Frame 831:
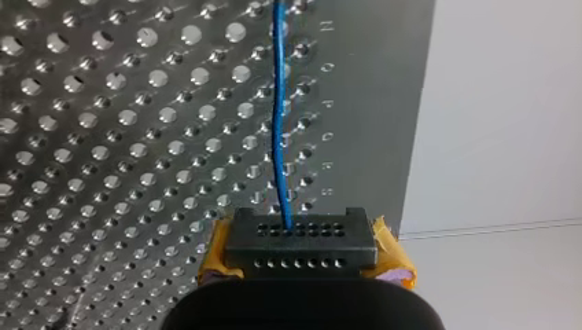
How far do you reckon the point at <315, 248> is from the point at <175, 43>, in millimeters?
Around 128 mm, point to point.
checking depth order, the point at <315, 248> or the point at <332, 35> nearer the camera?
The point at <315, 248> is closest.
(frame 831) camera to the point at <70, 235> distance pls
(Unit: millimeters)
Approximately 259 mm.
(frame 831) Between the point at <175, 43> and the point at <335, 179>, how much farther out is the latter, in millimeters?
About 55 mm.
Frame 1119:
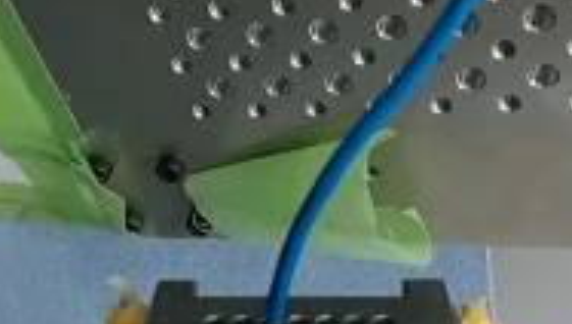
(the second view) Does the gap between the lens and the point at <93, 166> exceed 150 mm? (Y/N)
Y
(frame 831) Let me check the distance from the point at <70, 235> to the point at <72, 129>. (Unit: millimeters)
Around 79 mm.
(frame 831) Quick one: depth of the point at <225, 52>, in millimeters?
195 mm.
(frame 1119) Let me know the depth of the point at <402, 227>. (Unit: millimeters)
Around 330 mm.
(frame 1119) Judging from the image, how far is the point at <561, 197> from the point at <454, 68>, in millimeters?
About 64 mm apart.
